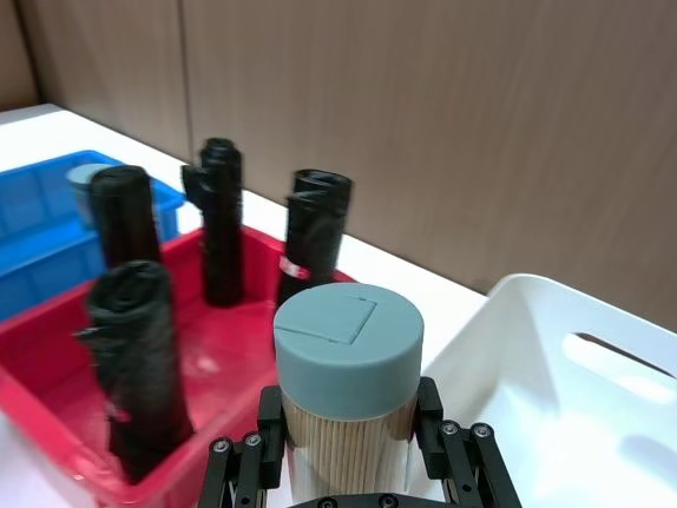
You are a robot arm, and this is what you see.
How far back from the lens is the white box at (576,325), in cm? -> It's about 35.5 centimeters away.
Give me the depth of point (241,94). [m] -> Point (241,94) sits about 0.601 meters away.
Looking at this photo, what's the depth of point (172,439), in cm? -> Roughly 27.4 centimeters from the viewpoint.
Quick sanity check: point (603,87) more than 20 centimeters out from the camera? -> Yes.
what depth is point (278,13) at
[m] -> Approximately 0.519 meters.
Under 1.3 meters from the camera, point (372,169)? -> Yes.
